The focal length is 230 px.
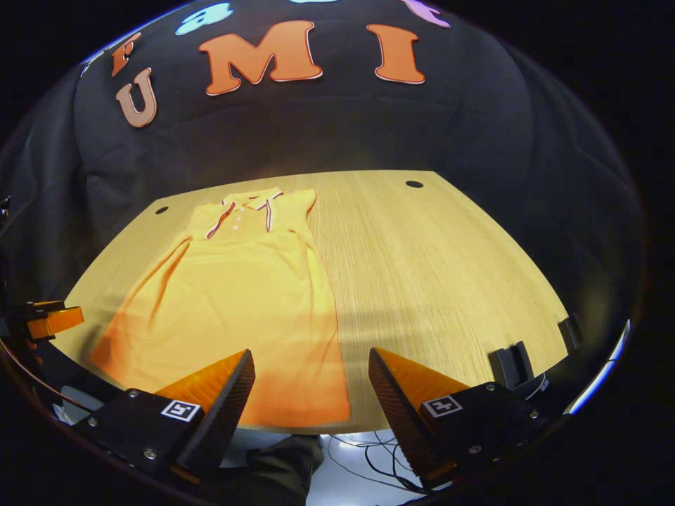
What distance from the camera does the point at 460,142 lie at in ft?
2.02

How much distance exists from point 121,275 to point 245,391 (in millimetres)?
463

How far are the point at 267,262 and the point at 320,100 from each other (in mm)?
544

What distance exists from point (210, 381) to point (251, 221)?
420mm

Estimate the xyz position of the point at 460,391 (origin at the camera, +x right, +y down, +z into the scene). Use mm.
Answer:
(57, 67, 71)

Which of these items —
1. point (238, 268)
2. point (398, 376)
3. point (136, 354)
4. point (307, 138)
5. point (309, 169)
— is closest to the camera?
point (398, 376)

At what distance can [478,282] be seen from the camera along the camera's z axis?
299 millimetres

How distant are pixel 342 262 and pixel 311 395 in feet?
0.72

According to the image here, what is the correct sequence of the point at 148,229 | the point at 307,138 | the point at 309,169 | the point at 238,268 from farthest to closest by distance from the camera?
the point at 309,169 → the point at 307,138 → the point at 148,229 → the point at 238,268

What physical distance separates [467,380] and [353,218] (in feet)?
1.25

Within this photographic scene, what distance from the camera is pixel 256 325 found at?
0.25 m

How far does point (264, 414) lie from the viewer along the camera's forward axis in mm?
160

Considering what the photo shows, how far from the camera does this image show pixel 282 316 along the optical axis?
0.26 m

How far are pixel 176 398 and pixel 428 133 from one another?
2.751ft

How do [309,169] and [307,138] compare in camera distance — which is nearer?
[307,138]

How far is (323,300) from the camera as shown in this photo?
0.934 ft

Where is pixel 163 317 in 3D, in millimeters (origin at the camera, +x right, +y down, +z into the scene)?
(-249, 107, 245)

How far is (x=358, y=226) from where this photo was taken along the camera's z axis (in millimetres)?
431

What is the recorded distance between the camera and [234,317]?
0.849 feet

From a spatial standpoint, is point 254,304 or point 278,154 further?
point 278,154

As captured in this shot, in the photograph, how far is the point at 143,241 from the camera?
1.399ft

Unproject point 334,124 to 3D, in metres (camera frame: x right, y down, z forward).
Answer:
(0.005, -0.437, 0.577)

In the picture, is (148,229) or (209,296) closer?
(209,296)
